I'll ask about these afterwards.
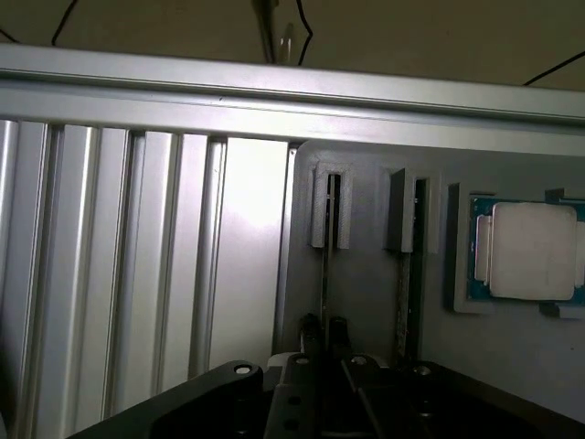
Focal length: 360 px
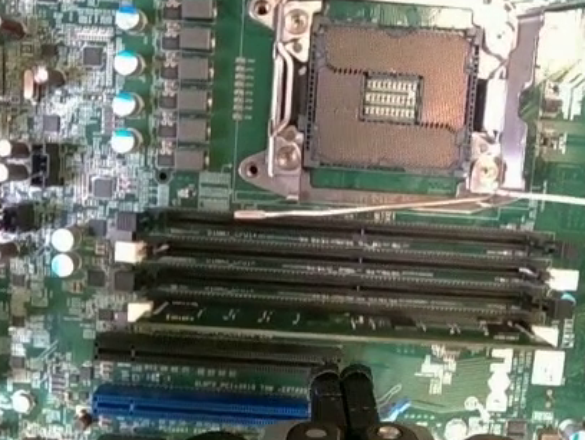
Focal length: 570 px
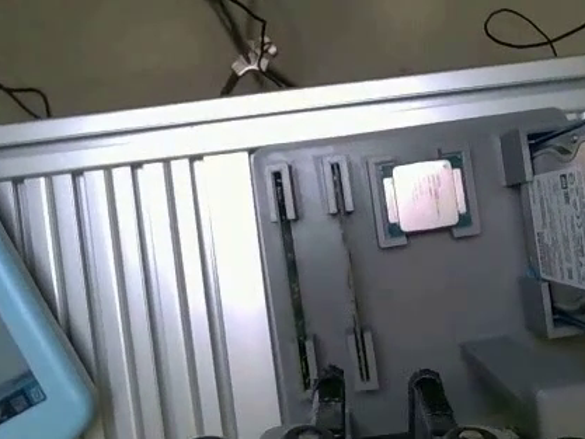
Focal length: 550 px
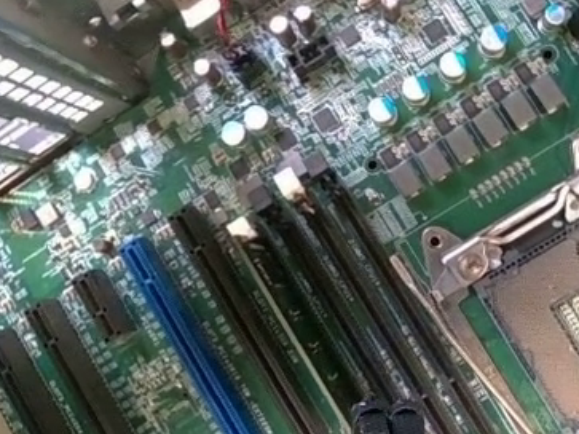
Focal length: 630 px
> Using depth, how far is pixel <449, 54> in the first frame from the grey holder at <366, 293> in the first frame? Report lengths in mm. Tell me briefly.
Straight line: 1120 mm.
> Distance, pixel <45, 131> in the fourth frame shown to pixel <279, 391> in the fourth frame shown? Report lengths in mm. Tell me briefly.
Around 114 mm.
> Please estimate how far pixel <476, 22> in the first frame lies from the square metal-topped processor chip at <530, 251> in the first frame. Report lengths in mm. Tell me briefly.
My estimate is 1181 mm.
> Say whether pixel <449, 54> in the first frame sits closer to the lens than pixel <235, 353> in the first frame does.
no
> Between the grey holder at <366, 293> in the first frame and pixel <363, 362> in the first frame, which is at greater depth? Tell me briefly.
It's the grey holder at <366, 293> in the first frame.
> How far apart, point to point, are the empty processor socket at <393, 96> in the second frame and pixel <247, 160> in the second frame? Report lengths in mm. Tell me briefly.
About 56 mm apart.
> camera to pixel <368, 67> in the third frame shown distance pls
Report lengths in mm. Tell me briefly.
1212 mm, roughly.
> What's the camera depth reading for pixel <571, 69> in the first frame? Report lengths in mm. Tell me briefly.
Depth: 1055 mm.
